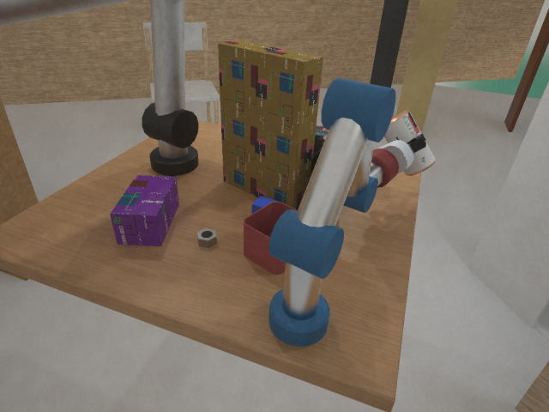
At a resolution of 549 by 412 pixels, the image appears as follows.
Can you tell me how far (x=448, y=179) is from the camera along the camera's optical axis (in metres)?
2.638

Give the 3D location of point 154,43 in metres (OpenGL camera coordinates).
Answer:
(-0.238, 0.324, -0.754)

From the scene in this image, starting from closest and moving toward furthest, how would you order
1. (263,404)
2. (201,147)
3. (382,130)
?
(382,130), (201,147), (263,404)

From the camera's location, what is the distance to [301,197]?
2.500 feet

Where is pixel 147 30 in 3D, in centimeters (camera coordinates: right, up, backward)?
(-84.5, 117.2, -252.5)

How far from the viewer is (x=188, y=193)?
80.9 centimetres

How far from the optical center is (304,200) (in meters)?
0.445

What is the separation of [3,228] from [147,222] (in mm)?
282

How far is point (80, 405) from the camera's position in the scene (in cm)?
124.1

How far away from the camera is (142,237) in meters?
0.649

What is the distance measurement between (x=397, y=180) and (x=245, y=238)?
44.7cm

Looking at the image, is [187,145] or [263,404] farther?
[263,404]

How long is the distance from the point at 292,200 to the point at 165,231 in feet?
0.811

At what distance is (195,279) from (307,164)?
0.993ft

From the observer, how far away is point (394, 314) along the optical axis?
55.4 cm

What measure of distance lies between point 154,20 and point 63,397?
1.225 m

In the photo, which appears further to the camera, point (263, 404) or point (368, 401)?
point (263, 404)

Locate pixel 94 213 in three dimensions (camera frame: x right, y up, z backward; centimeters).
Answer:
(-34.9, -1.4, -73.5)

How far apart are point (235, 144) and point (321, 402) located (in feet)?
3.174

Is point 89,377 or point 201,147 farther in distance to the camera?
point 89,377

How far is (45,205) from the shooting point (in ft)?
2.463

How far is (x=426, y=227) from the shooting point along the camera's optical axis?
215.7cm

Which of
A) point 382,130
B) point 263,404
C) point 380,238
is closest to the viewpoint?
point 382,130
